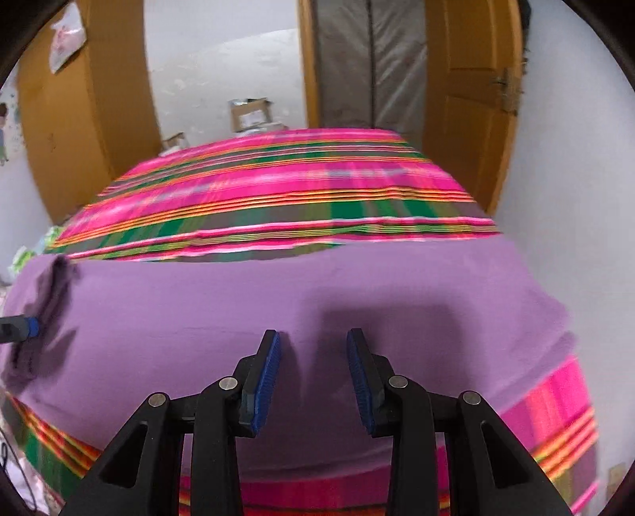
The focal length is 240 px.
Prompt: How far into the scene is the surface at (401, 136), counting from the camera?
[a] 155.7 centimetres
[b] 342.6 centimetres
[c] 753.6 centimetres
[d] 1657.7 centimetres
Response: [a]

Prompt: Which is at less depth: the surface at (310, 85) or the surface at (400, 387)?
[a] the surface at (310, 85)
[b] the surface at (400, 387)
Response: [b]

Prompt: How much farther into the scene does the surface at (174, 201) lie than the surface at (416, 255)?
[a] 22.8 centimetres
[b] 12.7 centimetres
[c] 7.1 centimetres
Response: [b]

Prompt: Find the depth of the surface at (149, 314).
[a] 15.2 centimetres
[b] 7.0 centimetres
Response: [a]

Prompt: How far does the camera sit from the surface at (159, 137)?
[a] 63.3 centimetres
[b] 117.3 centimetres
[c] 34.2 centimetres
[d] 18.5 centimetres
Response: [b]

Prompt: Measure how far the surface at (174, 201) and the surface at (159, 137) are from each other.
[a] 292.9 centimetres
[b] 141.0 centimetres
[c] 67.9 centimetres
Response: [b]

